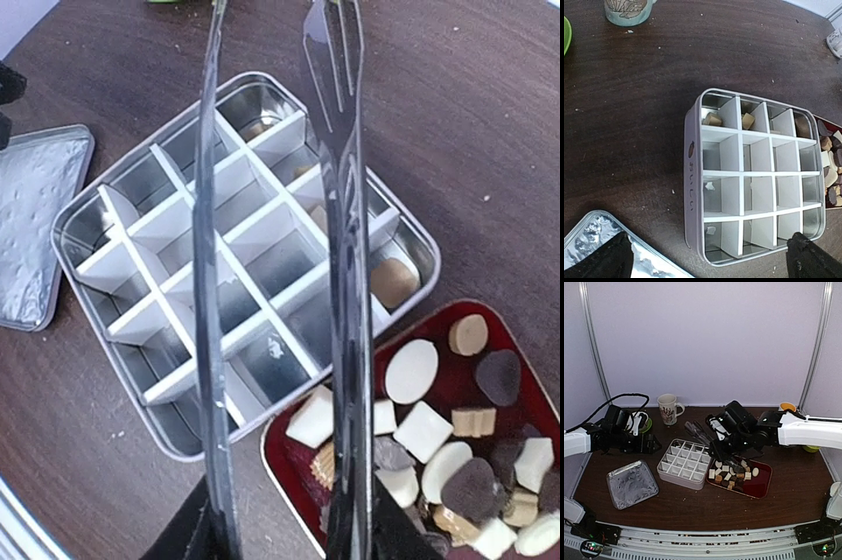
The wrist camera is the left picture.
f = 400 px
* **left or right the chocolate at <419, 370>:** right
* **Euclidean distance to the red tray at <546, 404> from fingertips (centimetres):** 19.4
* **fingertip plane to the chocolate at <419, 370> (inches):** 4.5
